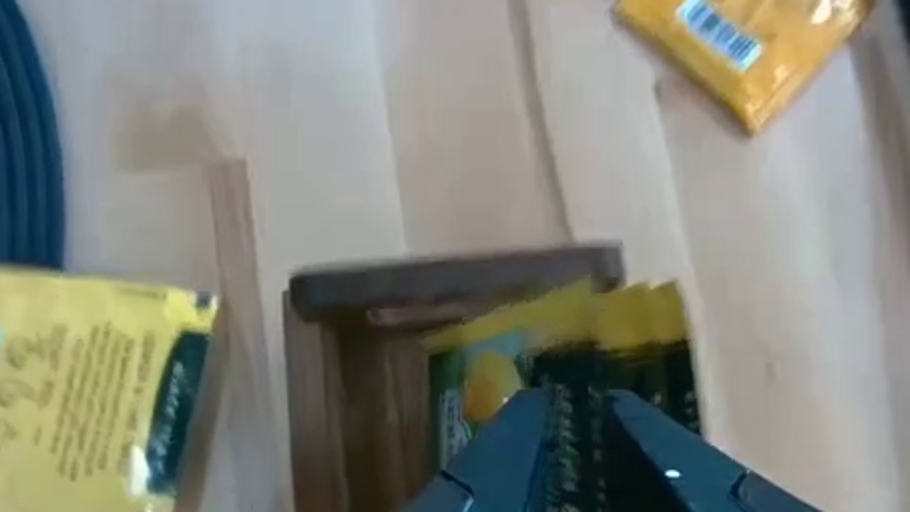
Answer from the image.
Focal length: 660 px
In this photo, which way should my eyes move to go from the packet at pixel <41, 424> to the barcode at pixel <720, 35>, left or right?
right
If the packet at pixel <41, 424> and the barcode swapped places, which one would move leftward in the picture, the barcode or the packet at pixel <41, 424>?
the barcode
